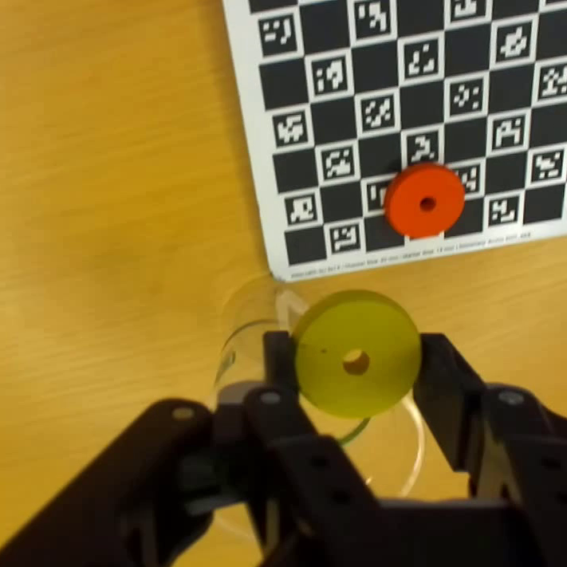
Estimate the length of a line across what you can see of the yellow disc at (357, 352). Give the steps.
Real span ≈ 3.8 cm
Endpoints: (351, 289), (364, 419)
Span in the image = √((364 - 351)² + (419 - 289)²) = 131 px
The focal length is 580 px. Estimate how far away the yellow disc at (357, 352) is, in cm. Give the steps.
Distance = focal length × real span / span in the image = 580 × 3.8 / 131 = 16.8 cm
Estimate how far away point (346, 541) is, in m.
0.077
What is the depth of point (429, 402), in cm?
15.8
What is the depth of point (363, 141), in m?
0.270
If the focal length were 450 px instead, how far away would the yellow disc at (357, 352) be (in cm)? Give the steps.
Distance = focal length × real span / span in the image = 450 × 3.8 / 131 = 13.1 cm
